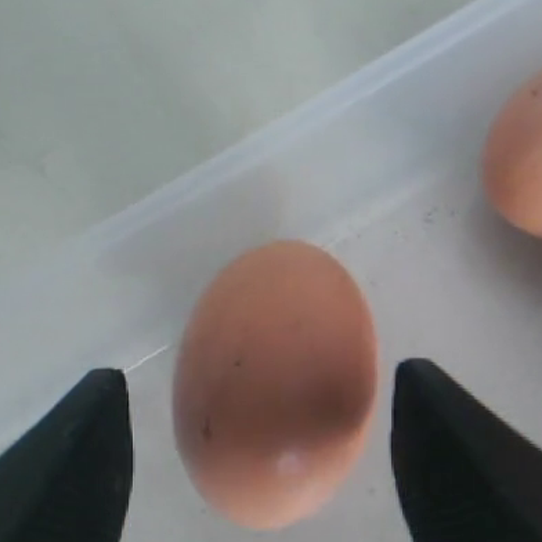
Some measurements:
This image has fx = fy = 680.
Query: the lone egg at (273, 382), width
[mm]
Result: Around 39 millimetres
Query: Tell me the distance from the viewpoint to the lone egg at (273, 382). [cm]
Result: Around 12 centimetres
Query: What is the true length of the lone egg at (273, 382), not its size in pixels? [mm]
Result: Around 56 millimetres
